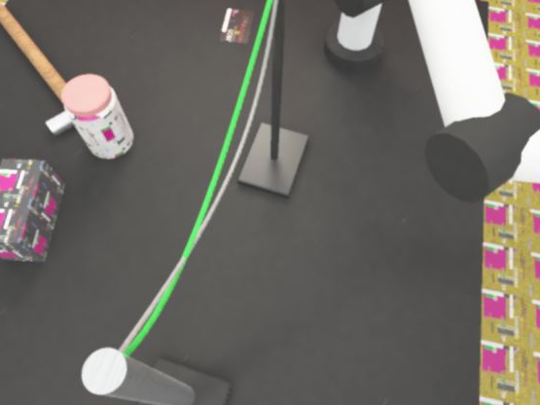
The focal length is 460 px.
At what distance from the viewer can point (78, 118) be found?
26.25 inches

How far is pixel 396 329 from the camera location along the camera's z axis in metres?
0.65

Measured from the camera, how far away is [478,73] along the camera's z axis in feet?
1.51

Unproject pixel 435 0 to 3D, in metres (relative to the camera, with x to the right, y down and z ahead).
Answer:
(0.175, -0.213, 0.481)

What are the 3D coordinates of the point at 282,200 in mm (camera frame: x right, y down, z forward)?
(20, -4, 737)

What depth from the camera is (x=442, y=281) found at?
2.232 ft

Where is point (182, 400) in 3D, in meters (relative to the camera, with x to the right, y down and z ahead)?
(-0.099, 0.224, 0.519)

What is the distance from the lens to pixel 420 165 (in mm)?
768

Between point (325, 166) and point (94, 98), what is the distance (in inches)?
14.57

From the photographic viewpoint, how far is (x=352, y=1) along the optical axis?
2.378 ft

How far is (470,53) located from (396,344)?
0.39 meters

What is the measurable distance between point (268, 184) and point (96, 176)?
0.921ft

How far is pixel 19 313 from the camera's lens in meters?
0.66

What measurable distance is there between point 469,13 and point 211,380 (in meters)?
0.53

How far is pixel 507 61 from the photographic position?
70.61 inches

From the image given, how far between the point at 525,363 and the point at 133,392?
51.74 inches

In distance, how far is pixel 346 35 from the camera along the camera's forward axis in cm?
80.9
